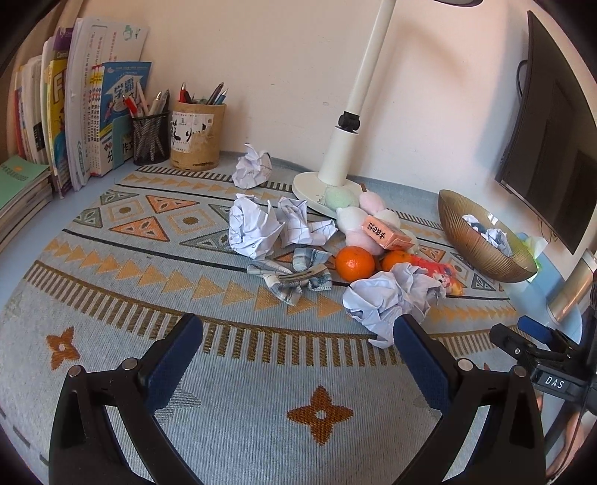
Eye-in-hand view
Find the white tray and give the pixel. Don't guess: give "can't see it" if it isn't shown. can't see it
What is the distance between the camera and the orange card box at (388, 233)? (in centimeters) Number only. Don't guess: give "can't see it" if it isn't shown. 23
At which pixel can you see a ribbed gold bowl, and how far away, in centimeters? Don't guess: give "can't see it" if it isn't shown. (466, 239), 28 cm
